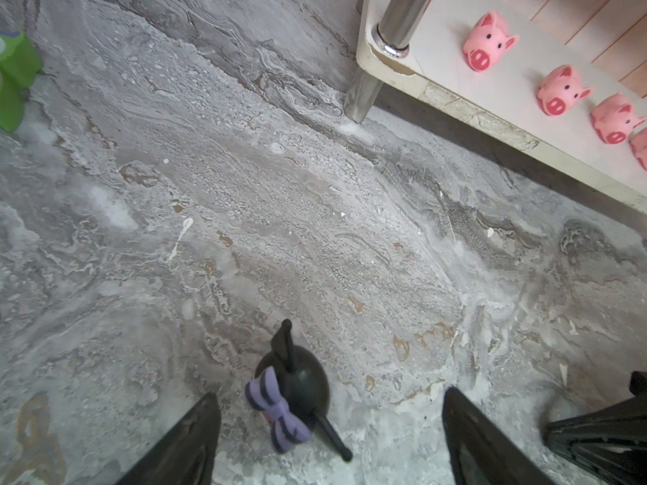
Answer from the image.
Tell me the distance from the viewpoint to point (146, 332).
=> The depth is 14.5 centimetres.
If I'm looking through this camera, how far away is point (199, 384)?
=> About 14.3 centimetres.
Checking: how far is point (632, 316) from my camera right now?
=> Depth: 28.9 centimetres.
